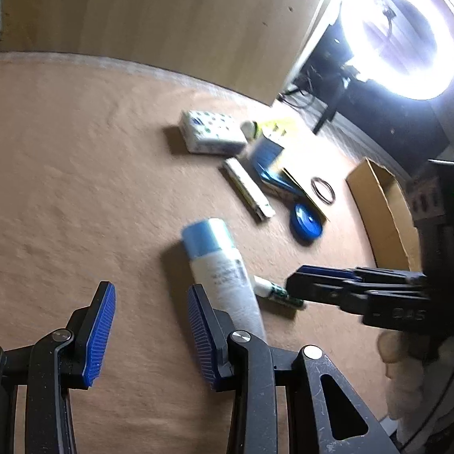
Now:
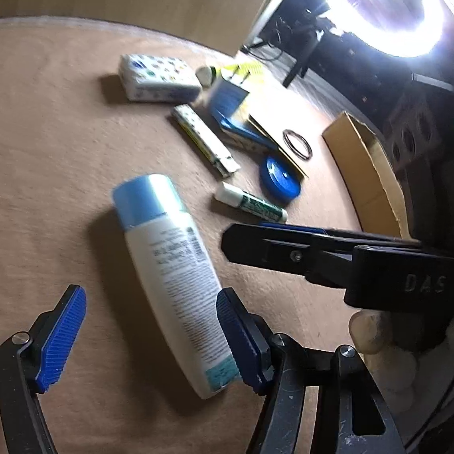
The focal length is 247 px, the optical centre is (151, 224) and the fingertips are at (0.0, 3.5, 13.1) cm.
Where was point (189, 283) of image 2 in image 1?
[235, 299]
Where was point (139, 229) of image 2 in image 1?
[201, 259]
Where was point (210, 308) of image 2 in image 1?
[249, 319]
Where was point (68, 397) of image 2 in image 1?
[135, 383]
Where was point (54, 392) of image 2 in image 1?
[122, 379]
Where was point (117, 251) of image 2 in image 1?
[184, 275]
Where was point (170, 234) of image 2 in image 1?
[224, 263]
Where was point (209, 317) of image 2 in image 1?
[247, 326]
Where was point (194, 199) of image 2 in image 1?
[240, 238]
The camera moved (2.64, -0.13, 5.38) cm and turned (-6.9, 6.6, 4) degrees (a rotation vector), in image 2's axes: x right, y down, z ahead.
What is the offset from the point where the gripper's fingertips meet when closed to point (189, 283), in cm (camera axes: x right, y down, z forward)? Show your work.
Match in image 1: (235, 299)
Lens distortion: too large to triangulate
Depth by eye: about 13.2 cm
Right of the camera = (x - centre x) * depth / focal length = (189 - 151) * 13.2 / 247 = 2.0 cm
Down from the camera = (y - centre y) * depth / focal length = (283 - 224) * 13.2 / 247 = 3.2 cm
Offset = (right, down, depth) - fingertips = (2.0, 3.2, 13.2) - (0.0, 3.5, 13.1) = (2.0, -0.3, 0.1) cm
Is that point where the fingertips would close? maybe
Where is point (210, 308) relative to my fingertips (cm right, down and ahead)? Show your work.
Match in image 1: (249, 319)
Lens distortion: too large to triangulate
Depth by eye: about 13.1 cm
Right of the camera: about 3.3 cm
Down from the camera: about 4.7 cm
Offset = (right, down, depth) - fingertips = (3.3, 4.7, 13.1) - (0.0, 3.5, 13.1) = (3.3, 1.2, 0.0) cm
Is that point where the fingertips would close? maybe
